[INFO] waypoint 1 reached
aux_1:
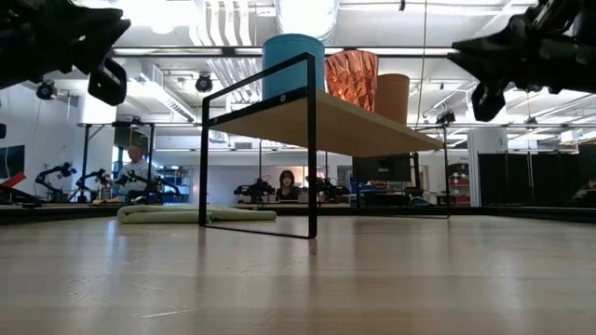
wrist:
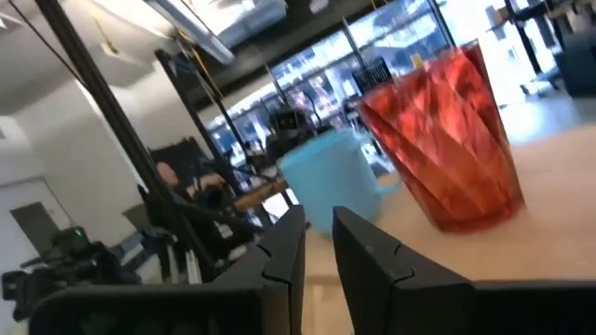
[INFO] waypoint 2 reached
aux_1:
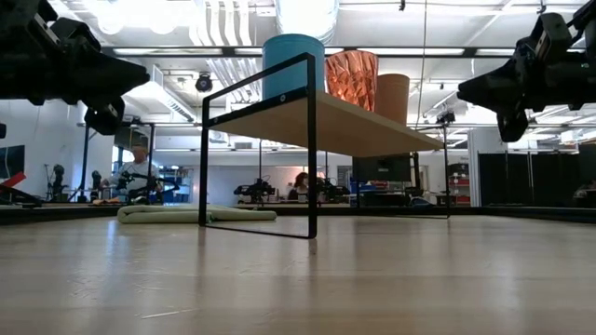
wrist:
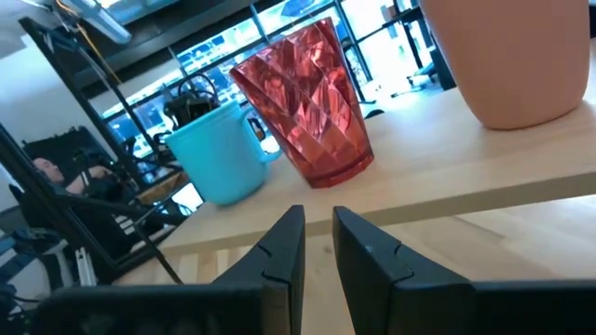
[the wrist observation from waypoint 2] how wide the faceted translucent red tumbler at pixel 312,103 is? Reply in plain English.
2.7 inches
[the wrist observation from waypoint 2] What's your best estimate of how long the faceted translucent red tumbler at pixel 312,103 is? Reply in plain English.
It comes to about 4.4 inches.
